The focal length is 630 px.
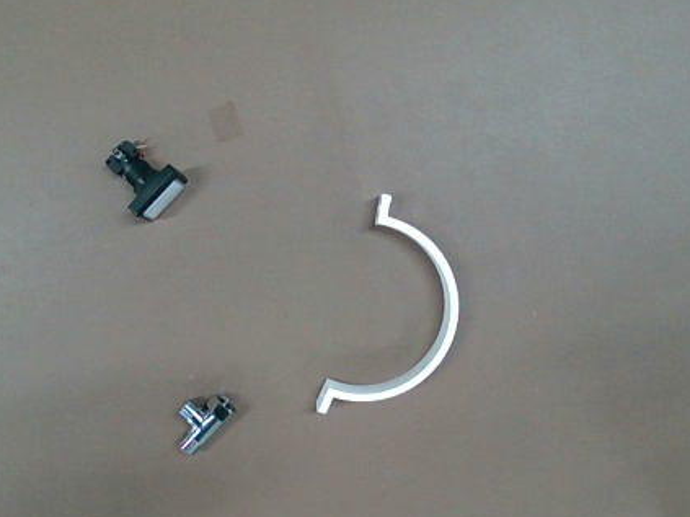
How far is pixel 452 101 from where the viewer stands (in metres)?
0.55

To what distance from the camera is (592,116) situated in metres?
0.56

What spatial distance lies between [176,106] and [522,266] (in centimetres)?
32.6

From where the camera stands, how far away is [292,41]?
1.779 ft

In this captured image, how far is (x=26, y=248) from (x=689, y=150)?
57.3 centimetres

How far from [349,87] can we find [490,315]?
0.23 m

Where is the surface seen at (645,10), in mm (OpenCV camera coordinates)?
(244, -202, 561)

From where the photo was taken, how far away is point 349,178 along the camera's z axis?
0.55 meters

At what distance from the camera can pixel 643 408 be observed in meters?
0.57

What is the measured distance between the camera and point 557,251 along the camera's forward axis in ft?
1.85

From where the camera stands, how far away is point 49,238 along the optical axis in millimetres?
533

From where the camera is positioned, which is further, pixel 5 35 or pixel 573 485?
pixel 573 485

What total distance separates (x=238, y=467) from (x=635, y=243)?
397 millimetres

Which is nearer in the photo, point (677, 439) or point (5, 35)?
point (5, 35)

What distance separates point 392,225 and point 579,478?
28.5 cm

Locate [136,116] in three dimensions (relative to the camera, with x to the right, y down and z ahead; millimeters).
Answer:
(-178, -121, 535)

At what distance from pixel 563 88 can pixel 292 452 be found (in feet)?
1.27

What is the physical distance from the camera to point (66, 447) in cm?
54.0

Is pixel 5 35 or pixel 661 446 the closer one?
pixel 5 35

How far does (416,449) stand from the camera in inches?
22.13

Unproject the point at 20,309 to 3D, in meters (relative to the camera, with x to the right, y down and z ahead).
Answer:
(-0.288, 0.044, 0.533)
